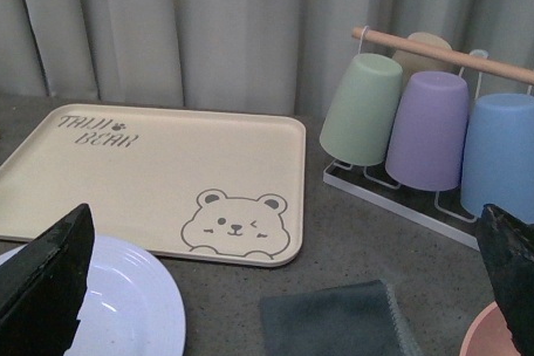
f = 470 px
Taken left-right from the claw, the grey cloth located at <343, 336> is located 3.1 inches right.
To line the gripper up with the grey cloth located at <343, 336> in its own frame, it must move 11.3 inches down.
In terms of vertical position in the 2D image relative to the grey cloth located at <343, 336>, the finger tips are further up.
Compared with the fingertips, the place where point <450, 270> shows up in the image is lower.
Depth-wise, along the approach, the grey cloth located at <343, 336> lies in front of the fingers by 6.5 inches.
